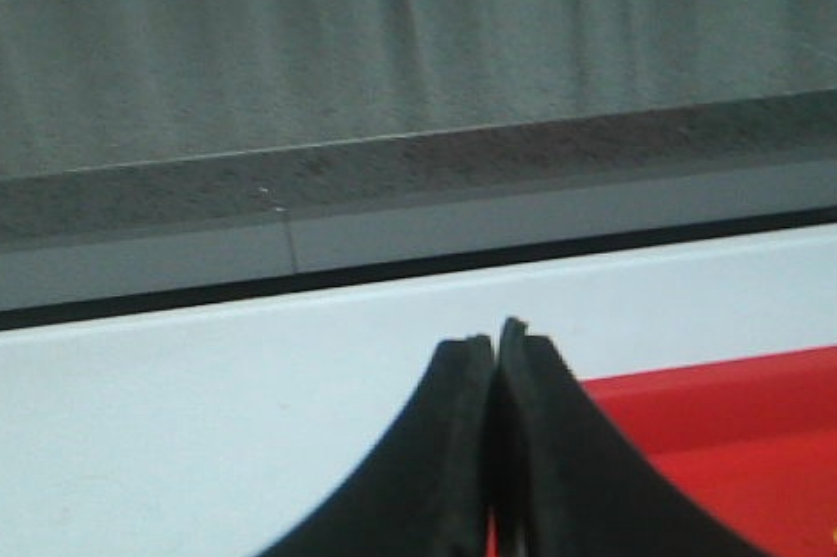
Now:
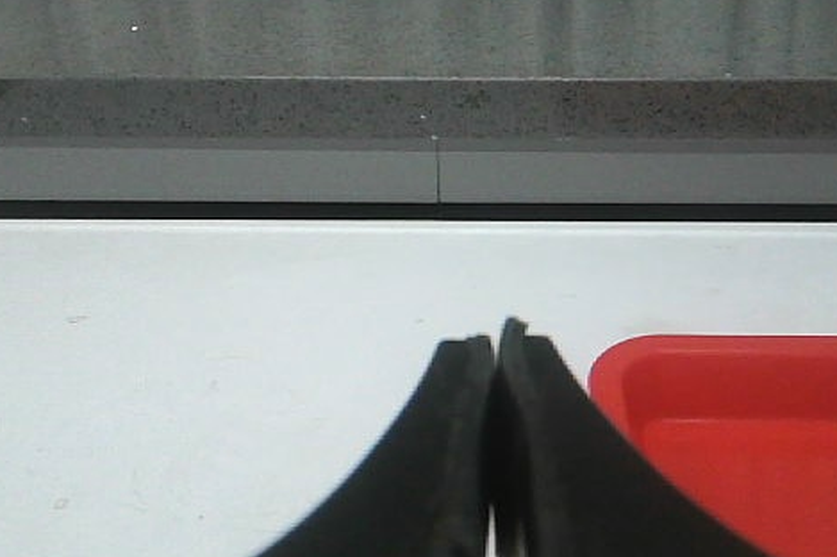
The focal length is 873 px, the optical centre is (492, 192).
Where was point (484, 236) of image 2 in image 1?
[344, 302]
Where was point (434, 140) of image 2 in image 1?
[277, 211]
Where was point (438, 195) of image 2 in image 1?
[284, 268]
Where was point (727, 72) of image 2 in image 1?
[561, 111]
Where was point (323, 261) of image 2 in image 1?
[174, 355]
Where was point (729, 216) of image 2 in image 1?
[583, 248]
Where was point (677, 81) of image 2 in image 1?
[514, 126]
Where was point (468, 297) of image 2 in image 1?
[331, 371]
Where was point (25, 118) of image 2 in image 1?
out of view
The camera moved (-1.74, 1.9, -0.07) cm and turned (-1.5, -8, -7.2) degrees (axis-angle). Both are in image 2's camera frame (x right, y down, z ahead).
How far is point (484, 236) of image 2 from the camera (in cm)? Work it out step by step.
Match in image 1: (344, 302)
Lens distortion: small
With the camera's turn undone = (344, 302) rotated by (1.5, 8, 7.2) degrees = (456, 266)
Shift in y = 266 - 236 = 30 px
Pixels from centre = 266 - 192 = 74 px
Depth = (focal length * move down - pixels from centre * move ahead) / shift = (873 * 1.9 - 74 * (-0.07)) / 30 = (1658.7 - (-5.18)) / 30 = 1663.88 / 30 = 55.5 cm
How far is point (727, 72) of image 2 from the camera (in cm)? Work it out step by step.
Match in image 1: (561, 111)
Lens distortion: small
With the camera's turn undone = (561, 111) rotated by (1.5, 8, 7.2) degrees = (697, 103)
Shift in y = 103 - 72 = 31 px
Pixels from centre = 103 - 192 = -89 px
Depth = (focal length * move down - pixels from centre * move ahead) / shift = (873 * 1.9 - (-89) * (-0.07)) / 31 = (1658.7 - 6.23) / 31 = 1652.47 / 31 = 53.3 cm
